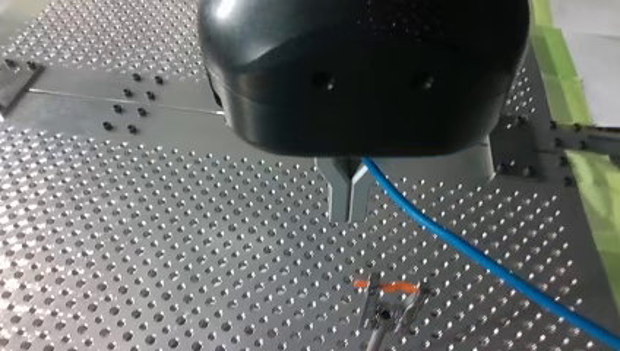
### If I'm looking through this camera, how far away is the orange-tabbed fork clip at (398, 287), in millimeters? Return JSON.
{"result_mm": 241}

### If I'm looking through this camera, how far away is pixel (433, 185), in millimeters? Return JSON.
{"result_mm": 486}

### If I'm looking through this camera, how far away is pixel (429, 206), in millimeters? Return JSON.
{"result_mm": 472}

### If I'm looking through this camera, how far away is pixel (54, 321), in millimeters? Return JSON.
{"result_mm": 383}

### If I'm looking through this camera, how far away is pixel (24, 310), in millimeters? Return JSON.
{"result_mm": 388}

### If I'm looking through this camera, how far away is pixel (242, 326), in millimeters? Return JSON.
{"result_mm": 385}

